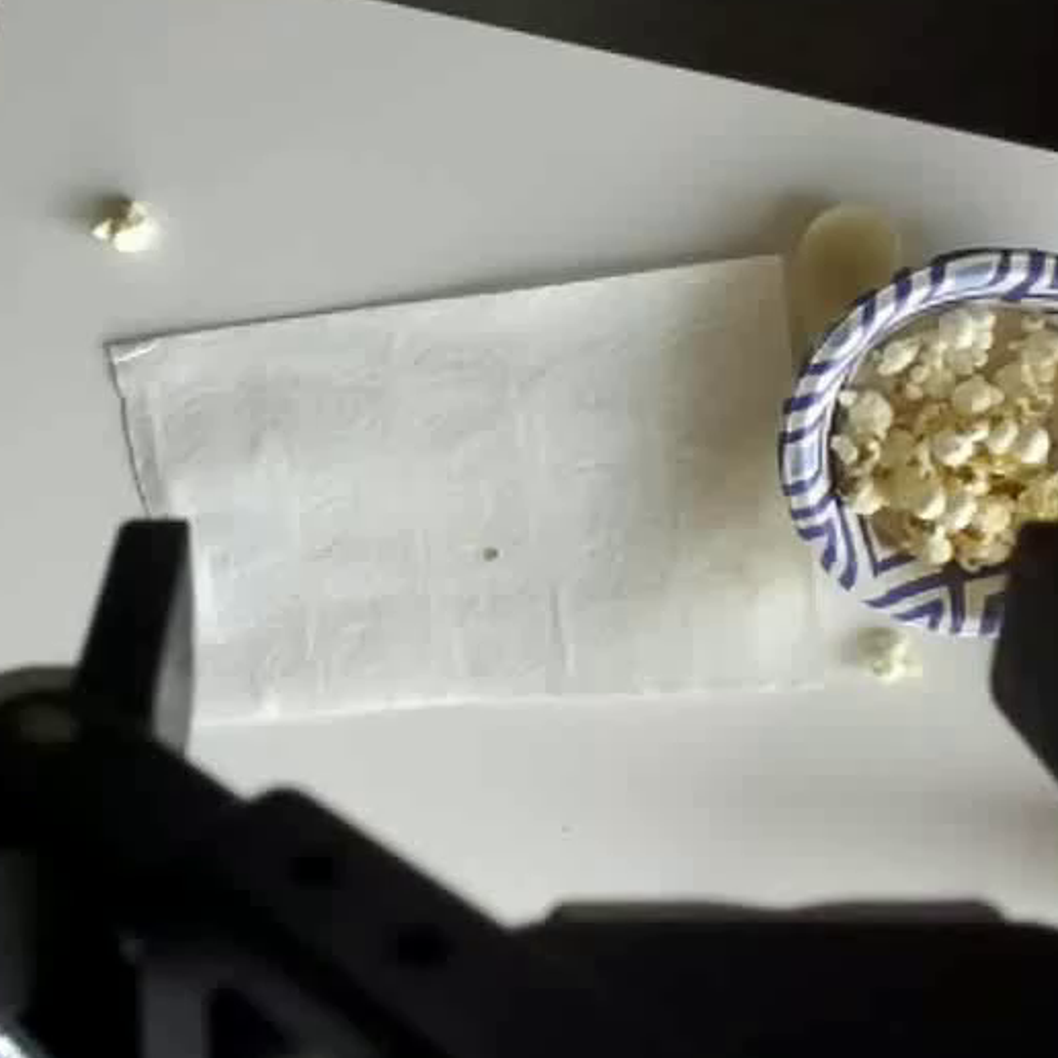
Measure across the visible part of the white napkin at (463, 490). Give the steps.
Physical size ≈ 17.7 cm
Endpoints: (445, 299), (484, 697)
Apparent size = √((484 − 445)² + (697 − 299)²) = 400 px
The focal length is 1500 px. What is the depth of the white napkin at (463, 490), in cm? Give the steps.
Depth = focal length × physical size / apparent size = 1500 × 17.7 / 400 = 66.4 cm
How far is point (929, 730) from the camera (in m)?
0.623
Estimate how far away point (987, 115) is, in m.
1.286
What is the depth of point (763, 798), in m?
0.646
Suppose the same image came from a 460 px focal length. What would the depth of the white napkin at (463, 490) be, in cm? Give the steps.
Depth = focal length × physical size / apparent size = 460 × 17.7 / 400 = 20.4 cm
